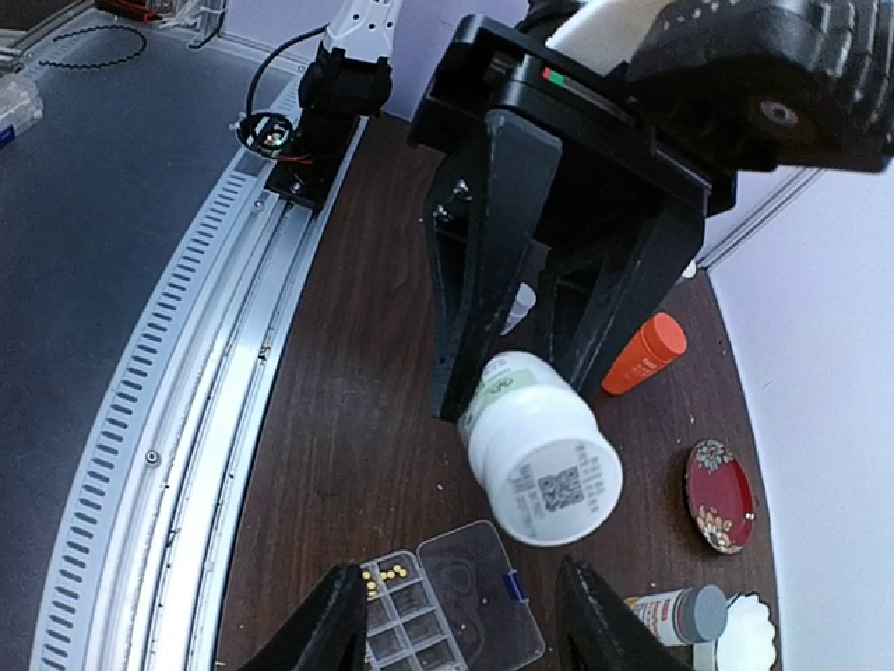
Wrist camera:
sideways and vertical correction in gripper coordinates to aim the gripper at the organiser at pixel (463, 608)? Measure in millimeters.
right: 5 mm, down: 248 mm
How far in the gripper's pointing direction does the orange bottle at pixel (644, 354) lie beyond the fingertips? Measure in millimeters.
around 370 mm
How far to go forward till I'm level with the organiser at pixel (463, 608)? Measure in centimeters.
around 15.5 cm
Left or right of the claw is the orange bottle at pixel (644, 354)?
right
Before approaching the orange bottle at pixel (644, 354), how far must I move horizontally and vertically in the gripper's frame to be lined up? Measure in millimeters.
right: 202 mm, down: 129 mm
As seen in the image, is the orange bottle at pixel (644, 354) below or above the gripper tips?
above
